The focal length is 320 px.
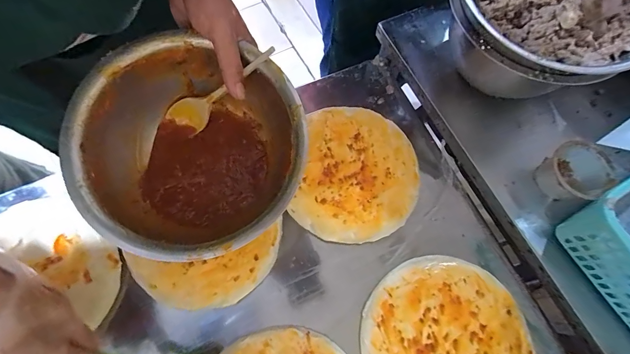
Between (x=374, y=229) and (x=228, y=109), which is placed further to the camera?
(x=374, y=229)

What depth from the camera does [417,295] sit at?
15.52 inches

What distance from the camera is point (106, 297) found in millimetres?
388

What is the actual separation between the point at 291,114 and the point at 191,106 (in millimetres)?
120

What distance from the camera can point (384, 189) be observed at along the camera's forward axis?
17.34 inches

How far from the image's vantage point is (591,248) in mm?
348

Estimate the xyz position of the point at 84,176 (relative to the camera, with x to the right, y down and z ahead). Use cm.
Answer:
(-18.8, 0.0, 25.9)

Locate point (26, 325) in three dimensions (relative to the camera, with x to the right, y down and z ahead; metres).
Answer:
(-0.251, 0.129, 0.275)

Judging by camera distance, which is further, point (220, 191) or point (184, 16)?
point (220, 191)

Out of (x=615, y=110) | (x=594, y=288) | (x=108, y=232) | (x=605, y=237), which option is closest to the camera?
(x=108, y=232)

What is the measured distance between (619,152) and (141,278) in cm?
59.0

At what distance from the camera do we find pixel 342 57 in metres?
0.63

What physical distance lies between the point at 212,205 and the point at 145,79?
0.437ft

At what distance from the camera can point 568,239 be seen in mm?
377

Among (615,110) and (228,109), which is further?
(615,110)

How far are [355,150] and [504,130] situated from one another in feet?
0.75

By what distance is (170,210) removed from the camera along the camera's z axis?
1.012 feet

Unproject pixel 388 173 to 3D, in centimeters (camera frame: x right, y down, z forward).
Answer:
(10.3, -0.5, 44.6)

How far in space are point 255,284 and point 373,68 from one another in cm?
38.0

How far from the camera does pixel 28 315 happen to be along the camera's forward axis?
27.8cm

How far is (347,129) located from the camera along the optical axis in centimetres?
47.3

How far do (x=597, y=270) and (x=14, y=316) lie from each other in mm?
582

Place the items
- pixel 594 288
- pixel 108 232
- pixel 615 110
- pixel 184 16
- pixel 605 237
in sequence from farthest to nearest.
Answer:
1. pixel 615 110
2. pixel 594 288
3. pixel 605 237
4. pixel 184 16
5. pixel 108 232
